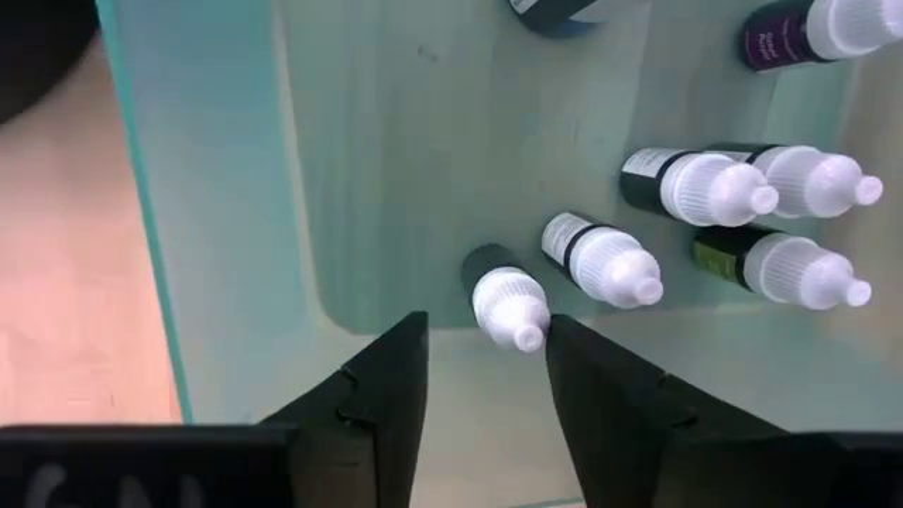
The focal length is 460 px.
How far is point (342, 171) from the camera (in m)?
0.128
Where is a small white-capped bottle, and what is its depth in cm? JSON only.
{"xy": [510, 295], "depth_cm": 10.8}
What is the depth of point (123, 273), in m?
0.129
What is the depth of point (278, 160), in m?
0.126
